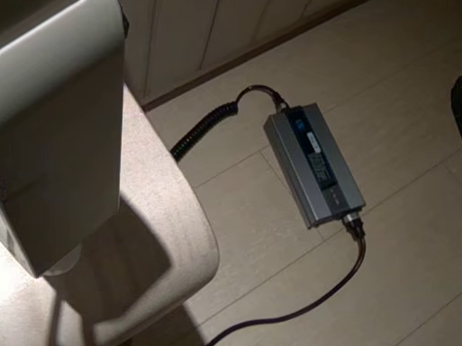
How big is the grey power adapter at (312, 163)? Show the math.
Real span ~ 22.9 cm
Endpoints: (286, 108), (338, 218)
Span in pixels = sqrt((338 - 286)**2 + (218 - 108)**2) = 122 px
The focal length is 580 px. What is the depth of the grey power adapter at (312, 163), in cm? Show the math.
Depth = focal length * real span / span in pixels = 580 * 22.9 / 122 = 108.9 cm
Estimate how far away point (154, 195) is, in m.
0.269
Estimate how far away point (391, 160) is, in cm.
113.9
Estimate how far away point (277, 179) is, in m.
1.097
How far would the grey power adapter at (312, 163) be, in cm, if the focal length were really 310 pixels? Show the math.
Depth = focal length * real span / span in pixels = 310 * 22.9 / 122 = 58.2 cm
